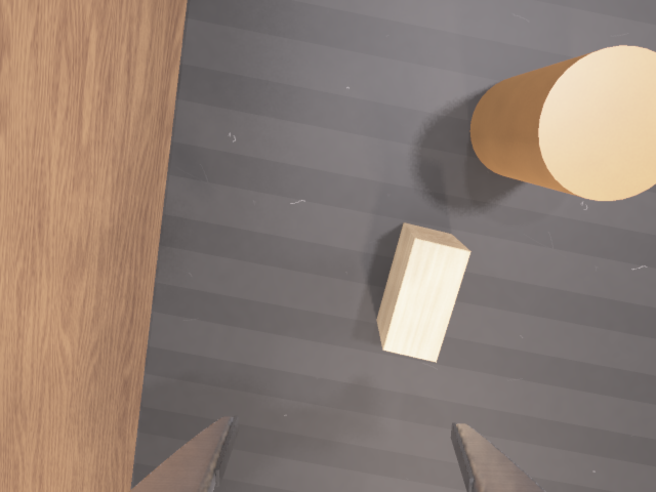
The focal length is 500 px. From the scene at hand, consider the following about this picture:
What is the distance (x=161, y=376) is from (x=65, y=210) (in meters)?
0.81

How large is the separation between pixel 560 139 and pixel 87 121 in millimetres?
946

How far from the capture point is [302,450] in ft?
0.95

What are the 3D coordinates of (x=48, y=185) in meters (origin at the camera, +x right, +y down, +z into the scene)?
(-0.537, -0.117, 0.954)

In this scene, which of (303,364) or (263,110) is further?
(303,364)

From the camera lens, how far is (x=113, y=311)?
1010 mm

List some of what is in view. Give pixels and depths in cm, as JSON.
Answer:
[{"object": "block", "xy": [421, 291], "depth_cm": 22.5}, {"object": "cylinder", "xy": [575, 125], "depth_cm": 16.2}]

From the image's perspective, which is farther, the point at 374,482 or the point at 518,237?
the point at 374,482

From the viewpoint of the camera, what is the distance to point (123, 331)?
101.9 centimetres

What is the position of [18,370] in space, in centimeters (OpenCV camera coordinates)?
(-65.0, 26.2, 104.4)

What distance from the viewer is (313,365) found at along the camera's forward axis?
27.7 centimetres

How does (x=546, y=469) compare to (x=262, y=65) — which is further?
(x=546, y=469)

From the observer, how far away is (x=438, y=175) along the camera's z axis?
0.25 m

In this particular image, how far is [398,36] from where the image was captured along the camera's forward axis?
237 mm

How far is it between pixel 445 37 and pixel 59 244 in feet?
3.12

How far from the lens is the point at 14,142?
93.7 cm

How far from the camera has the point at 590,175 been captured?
0.17 meters

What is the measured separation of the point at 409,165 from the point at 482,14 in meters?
0.08
